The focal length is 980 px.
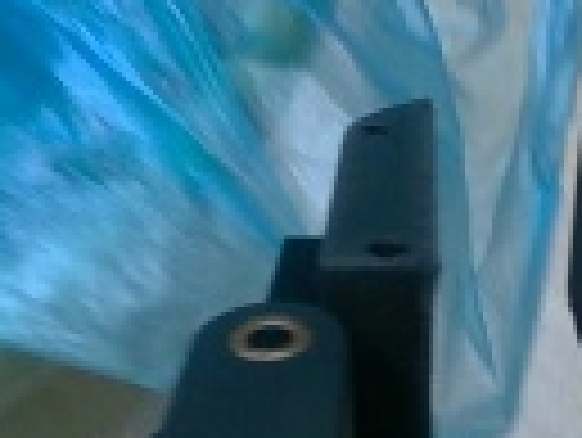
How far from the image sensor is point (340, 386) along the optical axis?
0.07 metres

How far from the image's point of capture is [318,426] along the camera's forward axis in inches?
2.47

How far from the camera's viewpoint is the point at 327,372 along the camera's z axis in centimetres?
6.8

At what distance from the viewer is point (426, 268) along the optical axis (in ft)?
0.24

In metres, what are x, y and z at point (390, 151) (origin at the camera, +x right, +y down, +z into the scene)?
(0.010, -0.007, 0.094)

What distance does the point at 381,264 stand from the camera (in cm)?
7.4

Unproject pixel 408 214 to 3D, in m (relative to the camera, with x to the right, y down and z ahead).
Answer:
(0.010, 0.000, 0.082)

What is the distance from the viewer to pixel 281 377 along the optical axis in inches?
2.67

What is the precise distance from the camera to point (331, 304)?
76 millimetres

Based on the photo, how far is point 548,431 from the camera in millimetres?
295

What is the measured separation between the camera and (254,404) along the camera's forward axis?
0.214ft
